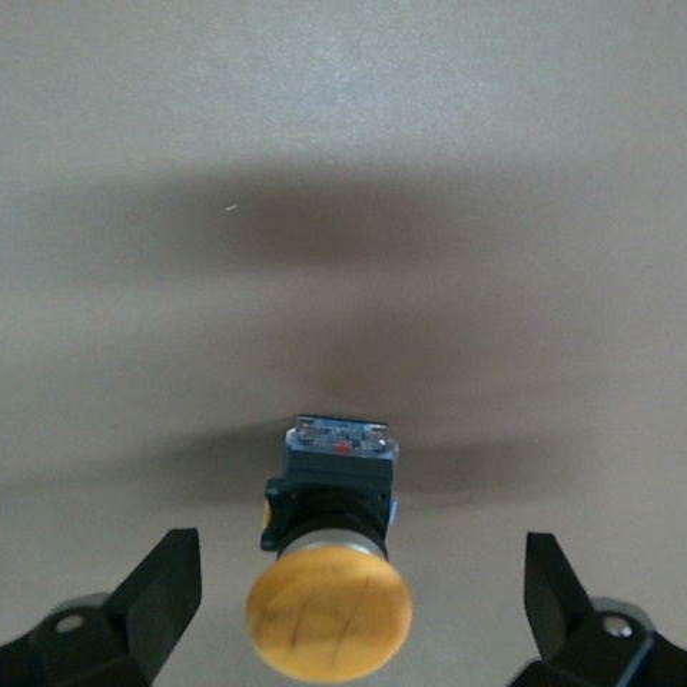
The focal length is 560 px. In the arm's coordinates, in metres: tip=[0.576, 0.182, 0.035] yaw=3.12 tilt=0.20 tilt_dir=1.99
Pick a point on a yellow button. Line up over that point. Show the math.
Yellow button: pixel (329, 607)
Going straight down, the gripper lands at: (367, 547)
Error right in the picture ≈ -0.009 m
Error up in the picture ≈ 0.013 m (measured parallel to the ground, though from here the point appears below the landing spot)
Picture right, in the arm's axes = (cos(yaw), sin(yaw)) = (cos(3.12), sin(3.12)) = (-1.000, 0.022)
Picture up, in the arm's axes = (-sin(yaw), cos(yaw)) = (-0.022, -1.000)
Move = error right × picture right + error up × picture up = -0.009 × (-1.000, 0.022) + 0.013 × (-0.022, -1.000) = (0.009, -0.013) m
New position = tip + move = (0.576, 0.182) + (0.009, -0.013) = (0.585, 0.169) m
Distance to move = √(0.009² + (-0.013)²) = 0.016 m
Lined up to begin with (within 0.02 m)? 0.016 < 0.02, so yes
